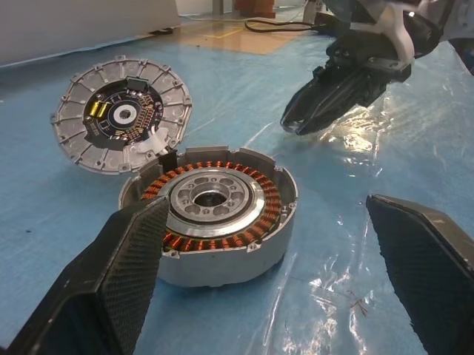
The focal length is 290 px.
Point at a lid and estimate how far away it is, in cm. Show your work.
Location: (122, 115)
Edge pixels: (60, 145), (184, 83)
Apparent size = √((184 − 60)² + (145 − 83)²) = 139 px
Real size ≈ 9.2 cm
Depth = focal length × real size ÷ apparent size = 290 × 9.2 ÷ 139 = 19.2 cm
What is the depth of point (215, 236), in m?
0.14
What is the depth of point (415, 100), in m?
0.37
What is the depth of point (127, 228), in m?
0.07
